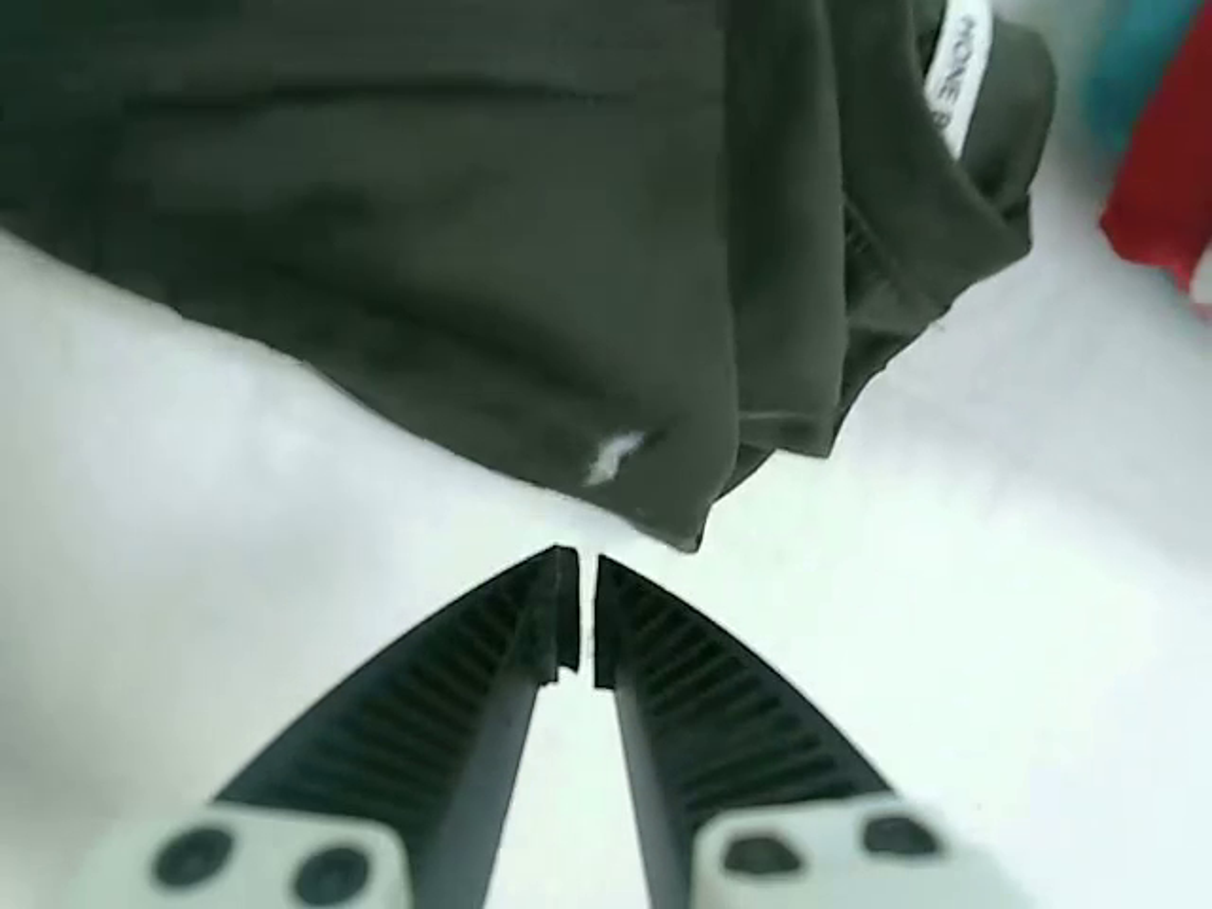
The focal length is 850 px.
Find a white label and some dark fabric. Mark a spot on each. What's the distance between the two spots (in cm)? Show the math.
White label: pixel (966, 42), depth: about 15.5 cm
Dark fabric: pixel (398, 165), depth: about 15.8 cm
Difference in the image plane: about 10.6 cm
Depth difference = 15.8 - 15.5 = 0.3 cm
Distance = sqrt(difference in the image plane^2 + depth difference^2) = sqrt(10.6^2 + 0.3^2) = 10.6 cm
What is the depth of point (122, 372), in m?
0.172
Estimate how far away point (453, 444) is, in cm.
17.6
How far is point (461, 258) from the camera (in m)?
0.161
